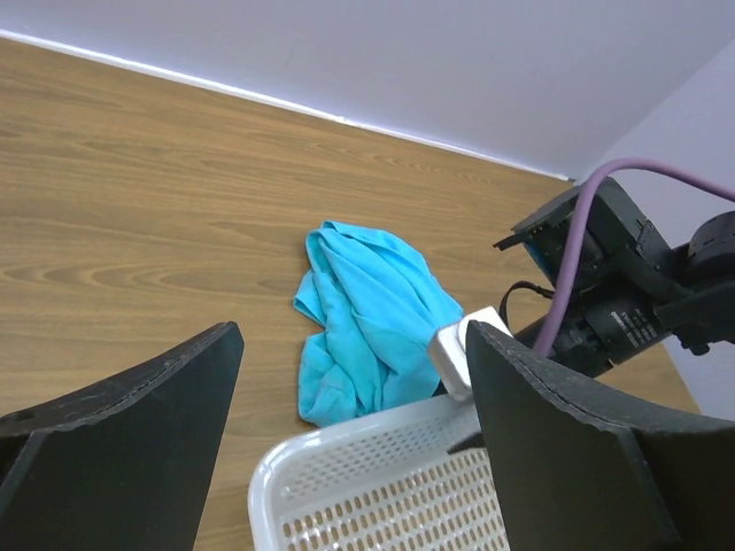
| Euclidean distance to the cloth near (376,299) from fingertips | 30.5 centimetres |
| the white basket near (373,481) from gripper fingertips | 31.5 centimetres |
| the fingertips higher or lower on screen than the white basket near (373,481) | higher |
